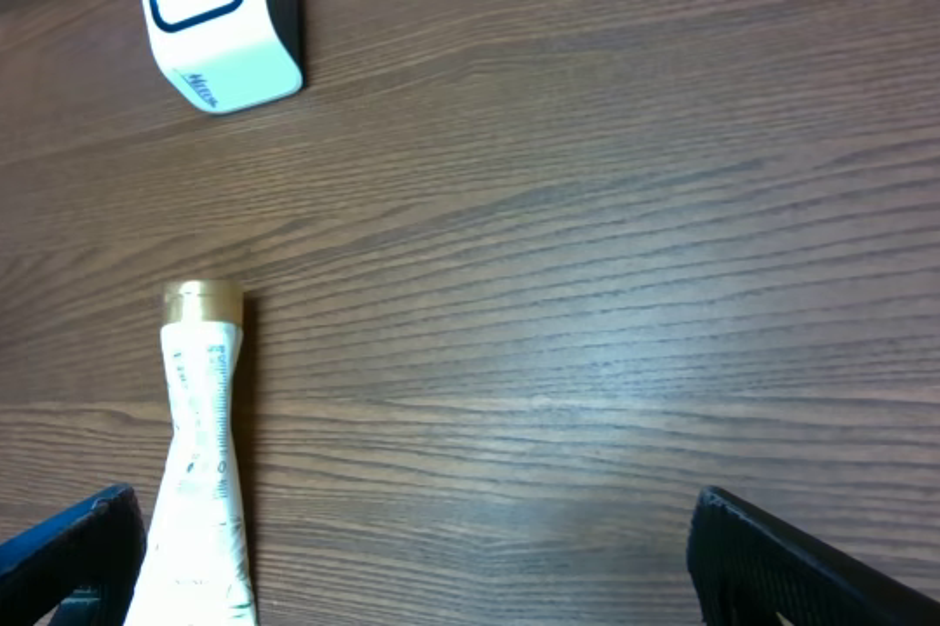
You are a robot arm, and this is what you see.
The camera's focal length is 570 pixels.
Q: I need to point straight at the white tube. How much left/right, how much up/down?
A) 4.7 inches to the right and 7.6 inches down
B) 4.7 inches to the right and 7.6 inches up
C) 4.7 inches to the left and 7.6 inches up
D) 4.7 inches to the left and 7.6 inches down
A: D) 4.7 inches to the left and 7.6 inches down
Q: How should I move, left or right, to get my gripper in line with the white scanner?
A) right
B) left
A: B) left
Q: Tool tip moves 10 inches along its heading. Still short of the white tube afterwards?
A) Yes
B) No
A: B) No
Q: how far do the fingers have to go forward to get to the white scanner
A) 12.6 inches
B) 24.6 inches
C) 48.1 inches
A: A) 12.6 inches
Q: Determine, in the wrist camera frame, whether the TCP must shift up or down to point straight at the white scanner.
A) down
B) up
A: B) up
